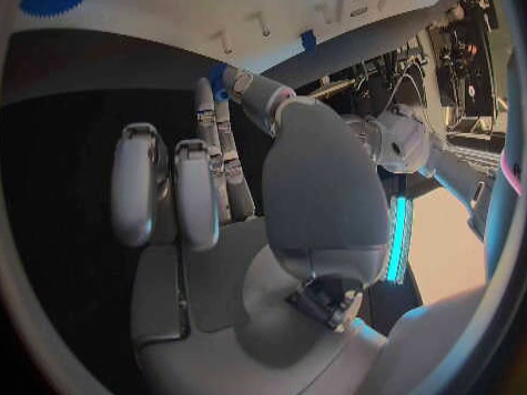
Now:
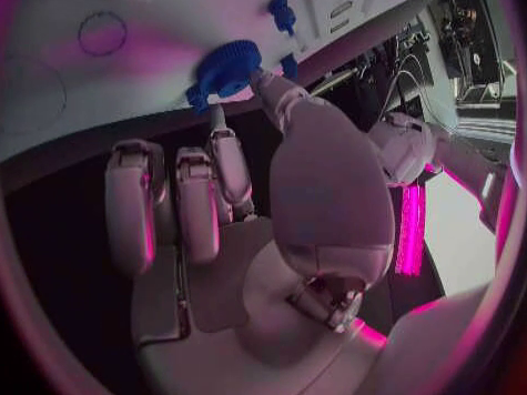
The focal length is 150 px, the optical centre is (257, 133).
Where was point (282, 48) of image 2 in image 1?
[307, 18]
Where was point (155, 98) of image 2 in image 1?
[184, 25]
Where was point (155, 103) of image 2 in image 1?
[181, 33]
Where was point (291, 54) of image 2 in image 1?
[311, 31]
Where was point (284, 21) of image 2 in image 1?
out of view
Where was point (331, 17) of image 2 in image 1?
out of view
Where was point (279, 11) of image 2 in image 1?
out of view
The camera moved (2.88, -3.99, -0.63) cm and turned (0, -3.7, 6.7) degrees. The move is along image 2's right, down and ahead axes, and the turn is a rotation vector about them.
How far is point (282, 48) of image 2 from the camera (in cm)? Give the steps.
Same point in image 1: (307, 18)
Lens distortion: too large to triangulate
Depth ≈ 15.9 cm
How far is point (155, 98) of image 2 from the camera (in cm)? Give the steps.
Same point in image 1: (184, 25)
Lens distortion: too large to triangulate
Depth ≈ 11.5 cm
